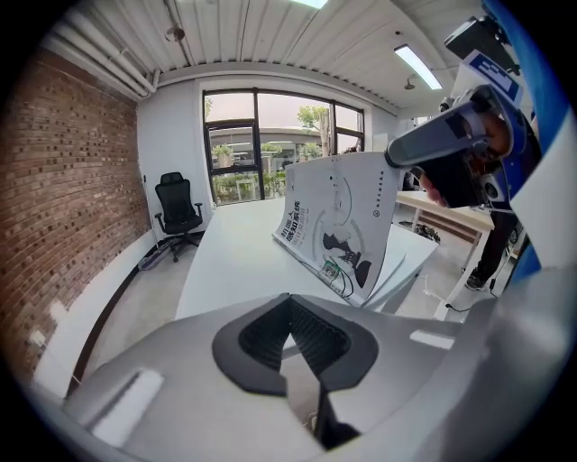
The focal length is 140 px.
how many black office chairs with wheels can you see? There is one black office chair.
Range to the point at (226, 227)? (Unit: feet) 1.4 feet
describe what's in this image A wrist or gripper camera view of a bright room with dark gripper jaws in front, a printed book over a white table, a black office chair, a brick wall and a large window.
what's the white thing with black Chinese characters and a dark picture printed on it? a book or booklet
